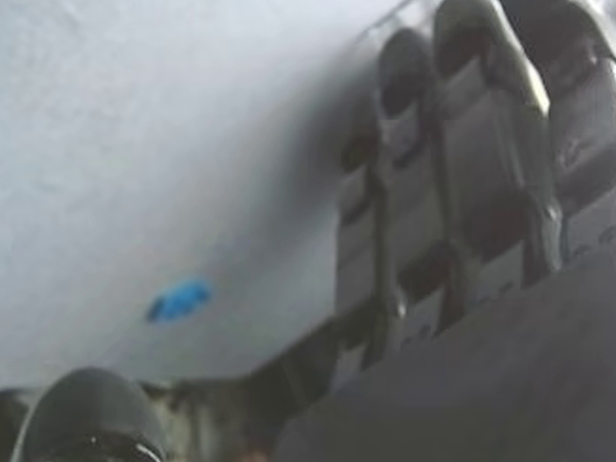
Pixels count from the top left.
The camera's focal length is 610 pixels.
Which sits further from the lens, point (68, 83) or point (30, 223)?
point (30, 223)
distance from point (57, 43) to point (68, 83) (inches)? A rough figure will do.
It comes to 1 inch.
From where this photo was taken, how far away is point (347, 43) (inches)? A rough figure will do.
15 inches, roughly.
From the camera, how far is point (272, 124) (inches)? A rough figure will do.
I'd say 16 inches.
